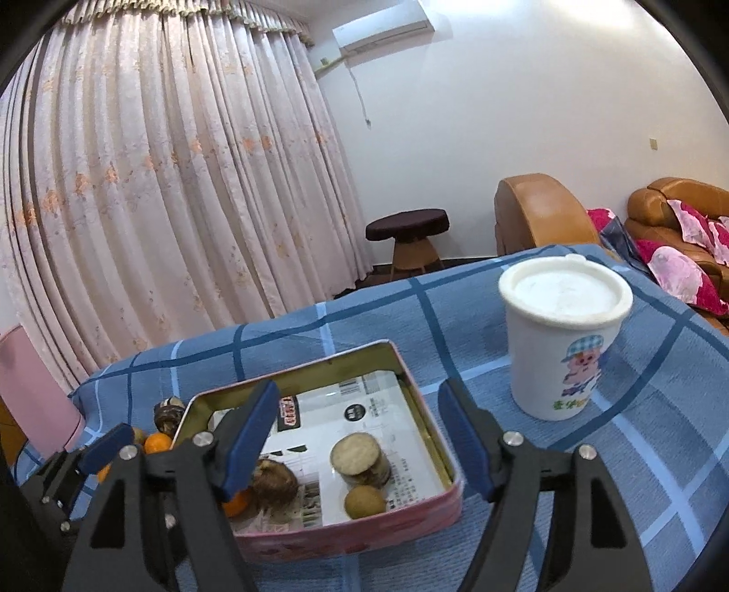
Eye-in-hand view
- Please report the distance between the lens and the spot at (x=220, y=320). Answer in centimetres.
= 128.2
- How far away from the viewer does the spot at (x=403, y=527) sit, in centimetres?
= 10.7
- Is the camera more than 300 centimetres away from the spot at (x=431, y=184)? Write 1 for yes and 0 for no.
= 0
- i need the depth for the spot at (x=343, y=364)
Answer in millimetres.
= 241
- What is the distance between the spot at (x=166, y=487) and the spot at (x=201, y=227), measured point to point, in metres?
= 1.396
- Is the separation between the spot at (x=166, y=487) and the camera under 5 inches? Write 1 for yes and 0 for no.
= 1
